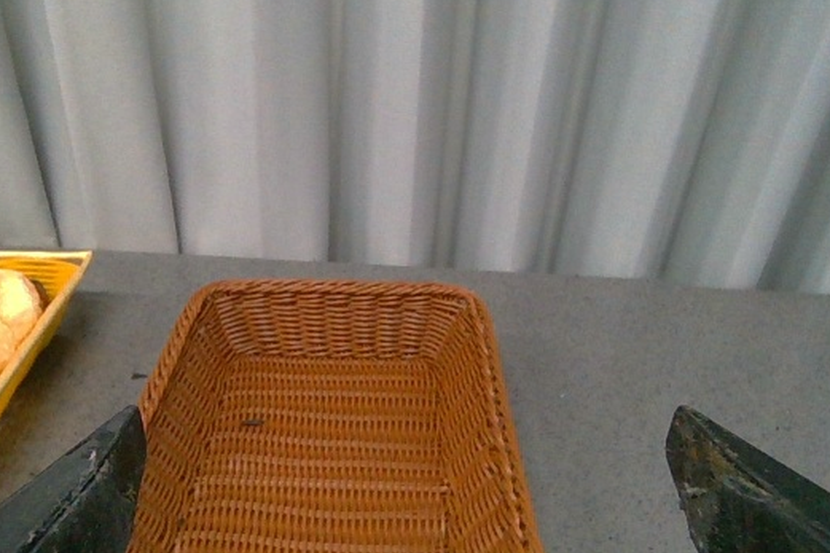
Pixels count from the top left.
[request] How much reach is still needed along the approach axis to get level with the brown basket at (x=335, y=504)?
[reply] 204 mm.
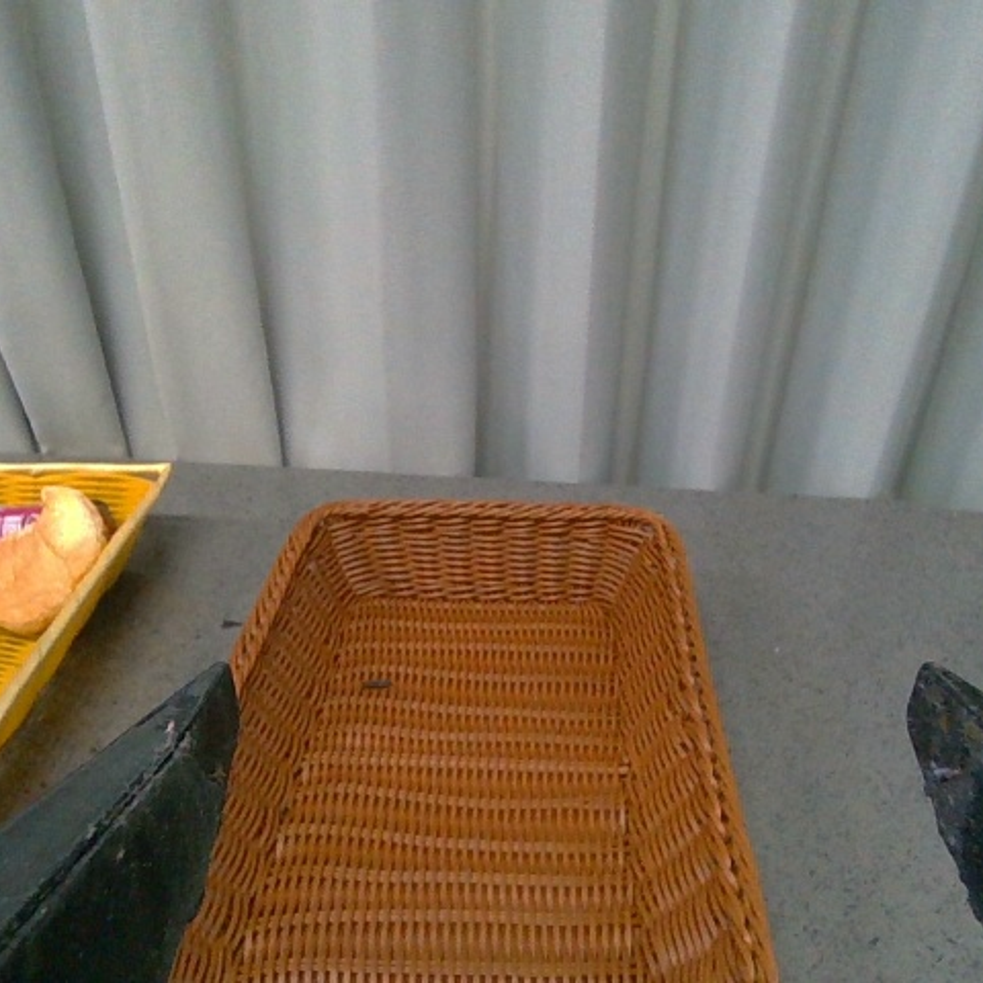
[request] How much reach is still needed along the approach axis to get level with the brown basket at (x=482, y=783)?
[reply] 208 mm.
